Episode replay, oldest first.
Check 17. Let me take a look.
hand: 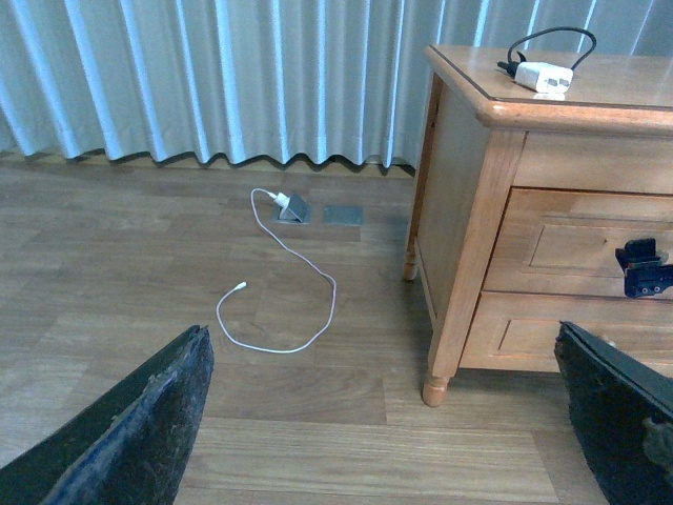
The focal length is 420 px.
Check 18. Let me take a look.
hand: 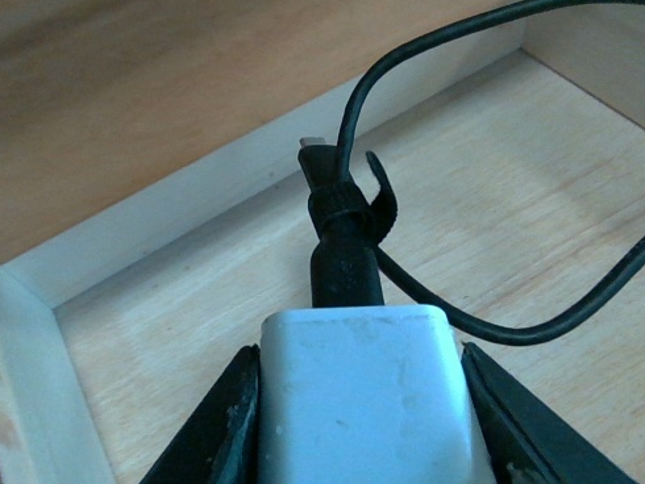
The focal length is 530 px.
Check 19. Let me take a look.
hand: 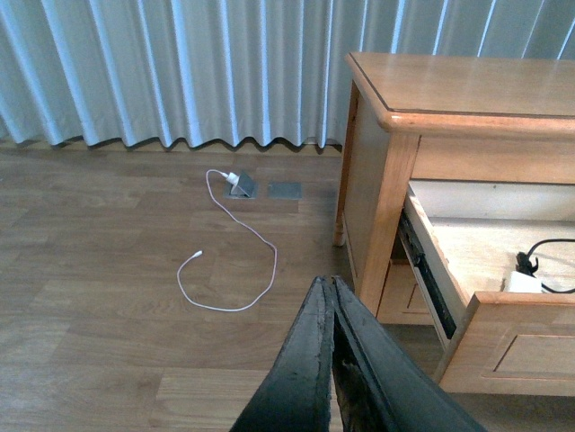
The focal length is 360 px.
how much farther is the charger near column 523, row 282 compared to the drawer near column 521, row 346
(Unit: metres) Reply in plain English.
Estimated 0.111m.
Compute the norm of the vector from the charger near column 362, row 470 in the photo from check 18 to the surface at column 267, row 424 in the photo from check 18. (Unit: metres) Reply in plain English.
approx 0.016m
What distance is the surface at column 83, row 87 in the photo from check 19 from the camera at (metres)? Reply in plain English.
Roughly 1.433m from the viewpoint.
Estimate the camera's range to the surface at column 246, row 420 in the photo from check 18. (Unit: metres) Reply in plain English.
0.079m or so.
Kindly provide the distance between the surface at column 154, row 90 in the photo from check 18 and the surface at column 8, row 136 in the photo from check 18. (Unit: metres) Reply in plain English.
I'd say 0.044m.
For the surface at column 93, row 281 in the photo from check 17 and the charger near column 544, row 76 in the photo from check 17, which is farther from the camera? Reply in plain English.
Farther: the surface at column 93, row 281 in the photo from check 17
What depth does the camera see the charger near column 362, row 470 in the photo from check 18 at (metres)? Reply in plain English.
I'd estimate 0.075m.
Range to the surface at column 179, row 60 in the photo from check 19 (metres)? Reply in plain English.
Around 1.344m.
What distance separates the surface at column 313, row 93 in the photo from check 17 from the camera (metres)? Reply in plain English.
1.428m or so.
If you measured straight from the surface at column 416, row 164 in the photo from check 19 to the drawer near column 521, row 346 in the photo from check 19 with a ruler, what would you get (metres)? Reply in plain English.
Best guess: 0.241m.
